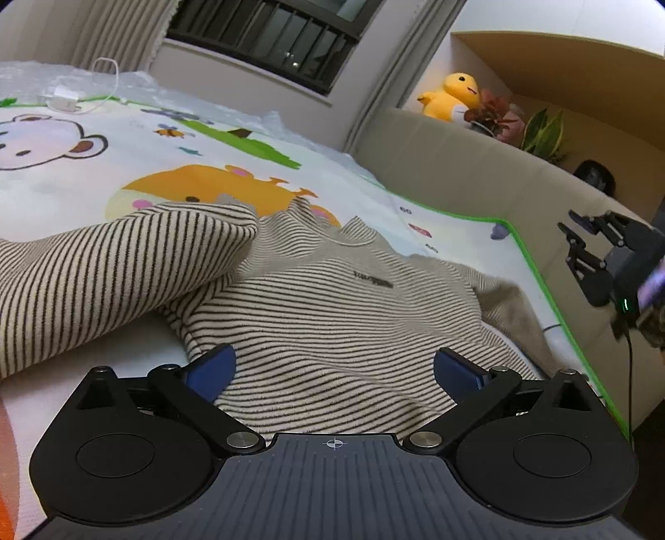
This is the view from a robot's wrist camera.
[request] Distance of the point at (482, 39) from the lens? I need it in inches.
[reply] 38.9
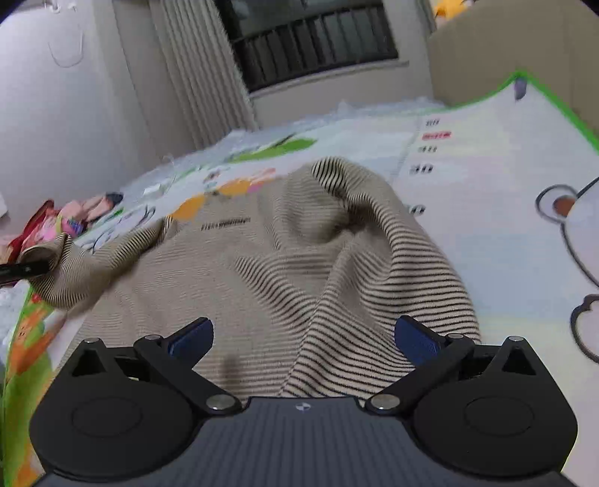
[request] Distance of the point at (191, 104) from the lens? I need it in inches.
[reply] 80.4
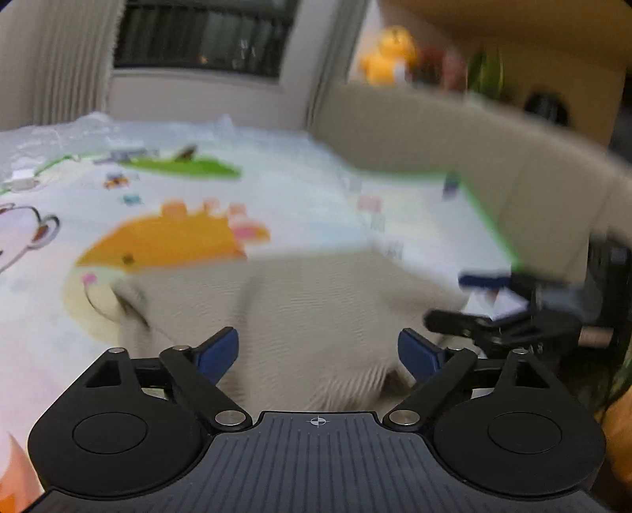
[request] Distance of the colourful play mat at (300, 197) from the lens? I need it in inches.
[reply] 19.8
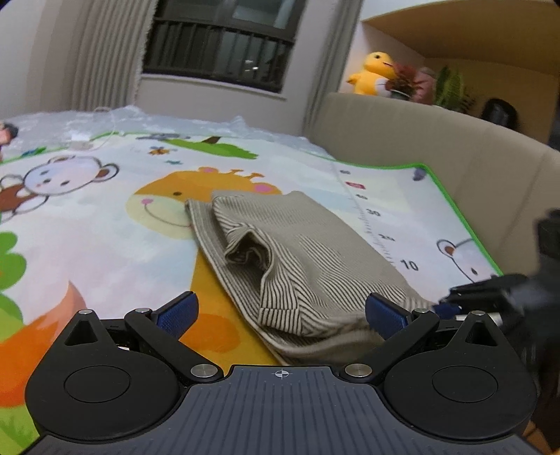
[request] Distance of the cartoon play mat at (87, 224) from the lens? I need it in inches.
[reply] 9.7
